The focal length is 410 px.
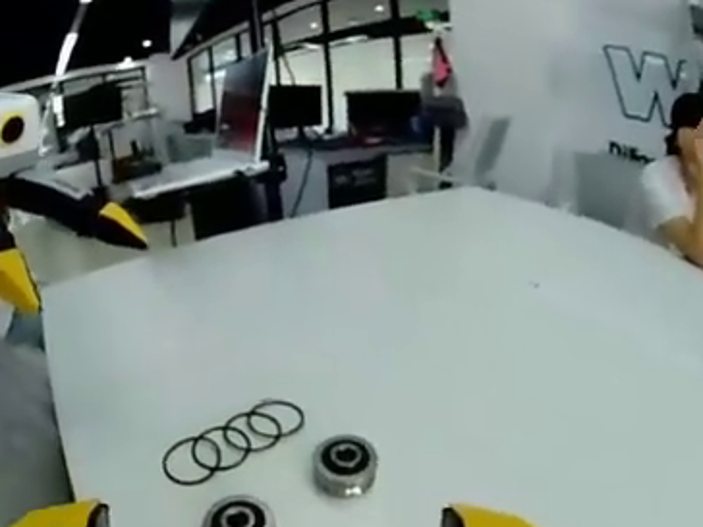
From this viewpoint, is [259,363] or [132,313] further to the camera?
[132,313]

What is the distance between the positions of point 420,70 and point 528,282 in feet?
10.75

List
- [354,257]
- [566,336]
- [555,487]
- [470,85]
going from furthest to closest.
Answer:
[470,85] → [354,257] → [566,336] → [555,487]

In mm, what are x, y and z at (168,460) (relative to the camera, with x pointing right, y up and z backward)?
(-126, -139, -244)

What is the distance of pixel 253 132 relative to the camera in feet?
2.50

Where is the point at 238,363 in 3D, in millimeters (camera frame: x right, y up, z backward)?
(-104, -93, -362)

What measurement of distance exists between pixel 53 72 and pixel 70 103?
5.855ft

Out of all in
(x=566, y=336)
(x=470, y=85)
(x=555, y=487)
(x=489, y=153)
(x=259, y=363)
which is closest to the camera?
(x=555, y=487)

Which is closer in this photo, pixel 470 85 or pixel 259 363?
pixel 259 363

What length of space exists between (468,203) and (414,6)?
118.26 inches

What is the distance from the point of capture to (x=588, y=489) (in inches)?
9.07

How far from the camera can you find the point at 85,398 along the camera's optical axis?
0.29 metres

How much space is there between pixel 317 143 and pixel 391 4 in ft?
6.63

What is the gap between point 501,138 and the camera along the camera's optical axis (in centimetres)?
194.8

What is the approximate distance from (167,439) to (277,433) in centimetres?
8.5

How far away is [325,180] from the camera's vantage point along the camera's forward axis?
2.29 m

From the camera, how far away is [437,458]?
265 mm

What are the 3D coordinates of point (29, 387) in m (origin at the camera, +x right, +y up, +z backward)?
(-0.289, -0.108, -0.276)

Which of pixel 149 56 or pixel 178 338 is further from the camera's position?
pixel 149 56

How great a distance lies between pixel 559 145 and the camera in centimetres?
213.8

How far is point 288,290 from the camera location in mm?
512

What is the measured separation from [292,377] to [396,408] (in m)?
0.10

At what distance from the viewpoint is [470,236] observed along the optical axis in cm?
75.6
